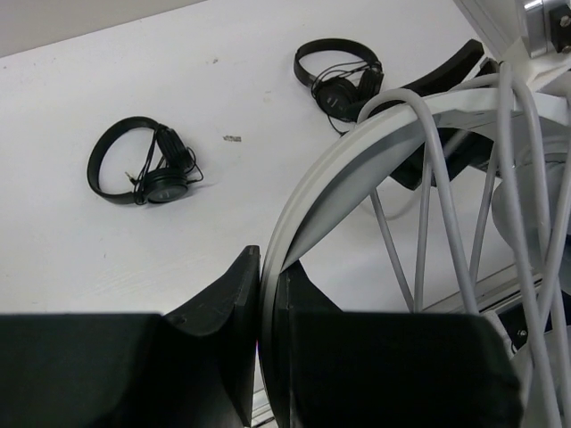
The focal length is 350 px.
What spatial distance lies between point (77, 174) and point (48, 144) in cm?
7.7

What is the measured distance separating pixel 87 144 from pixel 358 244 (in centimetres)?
47.9

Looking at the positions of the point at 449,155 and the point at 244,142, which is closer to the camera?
the point at 449,155

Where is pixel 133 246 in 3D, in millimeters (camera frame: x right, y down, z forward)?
(-235, 45, 540)

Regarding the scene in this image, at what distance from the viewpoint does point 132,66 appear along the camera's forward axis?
63.5cm

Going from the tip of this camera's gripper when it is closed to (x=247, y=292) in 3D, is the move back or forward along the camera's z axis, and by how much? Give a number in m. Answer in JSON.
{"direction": "back", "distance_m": 0.055}

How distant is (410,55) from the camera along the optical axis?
0.685m

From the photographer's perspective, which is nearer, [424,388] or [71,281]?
[424,388]

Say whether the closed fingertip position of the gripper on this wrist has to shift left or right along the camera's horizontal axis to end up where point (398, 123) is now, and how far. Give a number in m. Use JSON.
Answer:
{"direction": "right", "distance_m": 0.043}

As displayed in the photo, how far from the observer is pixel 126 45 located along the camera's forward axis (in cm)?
64.7

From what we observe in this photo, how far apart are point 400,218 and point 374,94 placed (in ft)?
0.699

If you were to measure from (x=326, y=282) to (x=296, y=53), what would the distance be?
408 mm

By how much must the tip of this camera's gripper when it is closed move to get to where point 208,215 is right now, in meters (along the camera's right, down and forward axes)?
(-0.118, -0.020, 0.413)

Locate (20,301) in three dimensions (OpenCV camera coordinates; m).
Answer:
(-0.385, 0.123, 0.504)

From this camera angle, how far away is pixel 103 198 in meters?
0.558

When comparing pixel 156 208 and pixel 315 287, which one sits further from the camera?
pixel 156 208

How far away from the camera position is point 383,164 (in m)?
0.123

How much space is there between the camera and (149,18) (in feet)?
2.195

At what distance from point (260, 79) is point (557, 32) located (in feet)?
1.620

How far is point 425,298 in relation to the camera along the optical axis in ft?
1.797

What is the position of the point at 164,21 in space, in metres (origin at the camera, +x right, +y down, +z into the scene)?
(-0.233, -0.377, 0.669)

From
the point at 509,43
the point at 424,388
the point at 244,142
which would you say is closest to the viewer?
the point at 424,388

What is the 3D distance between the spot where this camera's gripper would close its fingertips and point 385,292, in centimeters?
43.9

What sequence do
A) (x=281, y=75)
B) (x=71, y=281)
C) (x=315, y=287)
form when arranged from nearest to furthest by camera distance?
(x=315, y=287), (x=71, y=281), (x=281, y=75)

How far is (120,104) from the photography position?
611 millimetres

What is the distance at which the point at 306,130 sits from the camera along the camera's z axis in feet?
2.034

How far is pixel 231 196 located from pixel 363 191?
46.4 cm
